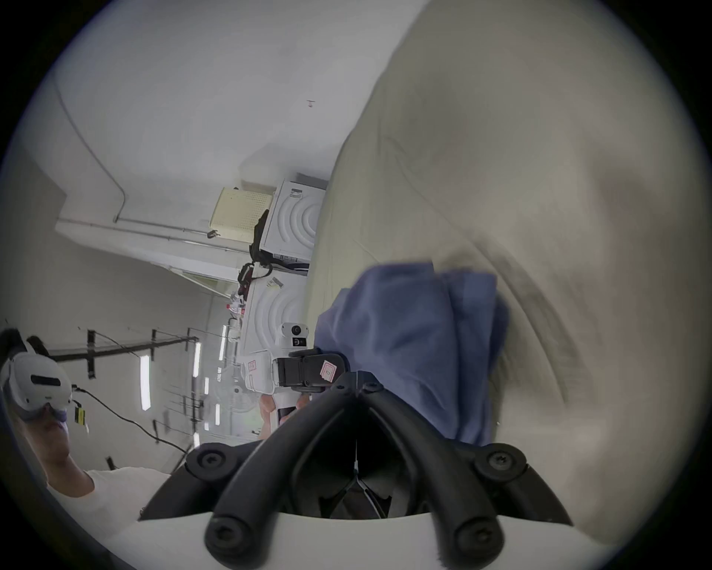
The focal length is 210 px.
1. How far is the spot at x=194, y=332 from where the picture was taken? (in m)
3.255 m
2. How far is the spot at x=452, y=343 from where the picture was taken? (in m)
0.116 m
3. How far is the spot at x=282, y=416 from where the picture was taken? (in m)
0.258 m
4. How far is the spot at x=504, y=432 from where the picture was taken? (in m)
0.084 m
5. How far is the spot at x=511, y=164 from where the picture was taken? (in m)
0.101 m
6. How far is the spot at x=180, y=301 from where the picture was taken? (in m)
3.210 m
7. What's the depth of the spot at x=441, y=173 in this frame? (in m)
0.178 m
